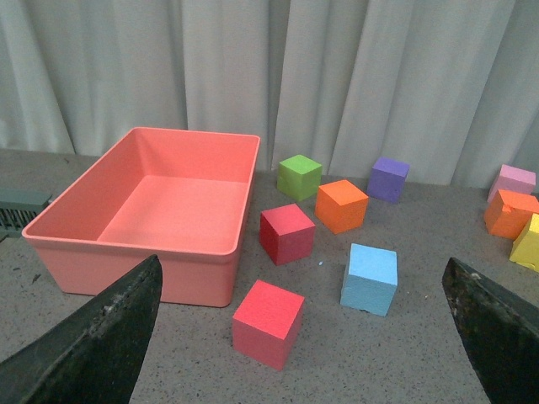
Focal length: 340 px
To reach the red cube at [266, 320], the hand has to go left.
To face the red cube at [266, 320] head-on, the arm should shift in its camera frame down.
Measured along the approach axis, the fingertips are short of the red cube at [266, 320] by 6.3 inches.
